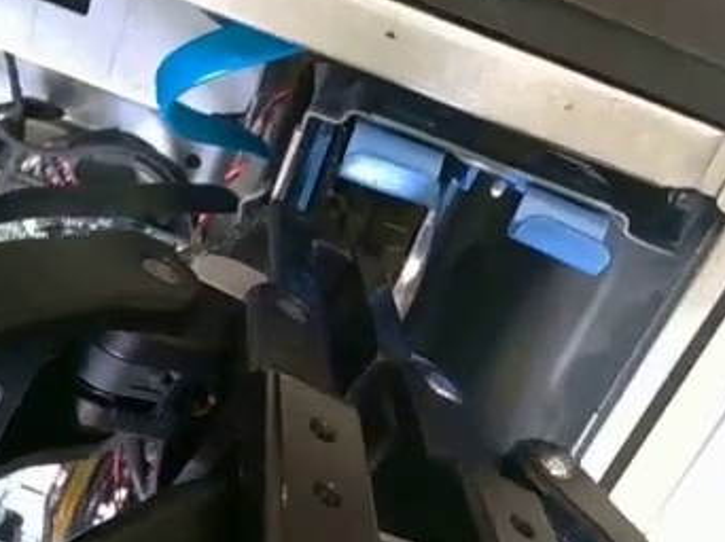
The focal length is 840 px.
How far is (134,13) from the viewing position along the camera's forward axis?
190 mm

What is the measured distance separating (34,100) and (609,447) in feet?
0.734

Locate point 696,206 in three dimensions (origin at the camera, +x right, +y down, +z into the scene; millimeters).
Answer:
(52, -10, 136)

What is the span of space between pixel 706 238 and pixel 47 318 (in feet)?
0.326

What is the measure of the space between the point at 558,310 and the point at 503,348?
0.078 ft

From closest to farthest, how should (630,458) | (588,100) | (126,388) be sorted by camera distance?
(126,388) → (588,100) → (630,458)

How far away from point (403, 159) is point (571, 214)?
0.095 ft

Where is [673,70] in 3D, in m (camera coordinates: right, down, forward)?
(0.043, -0.028, 0.122)

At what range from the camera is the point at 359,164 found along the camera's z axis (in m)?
0.140

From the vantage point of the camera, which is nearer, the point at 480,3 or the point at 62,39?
the point at 480,3

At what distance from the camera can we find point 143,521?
0.250 feet

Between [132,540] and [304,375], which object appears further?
[304,375]

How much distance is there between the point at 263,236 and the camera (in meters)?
0.149

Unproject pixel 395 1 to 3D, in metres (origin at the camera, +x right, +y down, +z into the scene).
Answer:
(0.004, -0.038, 0.121)

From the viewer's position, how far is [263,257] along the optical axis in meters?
0.141

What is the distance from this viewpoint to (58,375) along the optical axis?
0.326ft

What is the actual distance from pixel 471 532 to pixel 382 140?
0.072 m

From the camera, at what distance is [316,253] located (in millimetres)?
153

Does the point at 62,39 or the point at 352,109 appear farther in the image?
the point at 62,39

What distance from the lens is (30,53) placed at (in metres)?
0.196

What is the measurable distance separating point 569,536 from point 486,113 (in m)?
0.060

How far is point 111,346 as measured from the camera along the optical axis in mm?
100

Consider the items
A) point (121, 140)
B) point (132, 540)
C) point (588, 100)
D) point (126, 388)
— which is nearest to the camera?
point (132, 540)
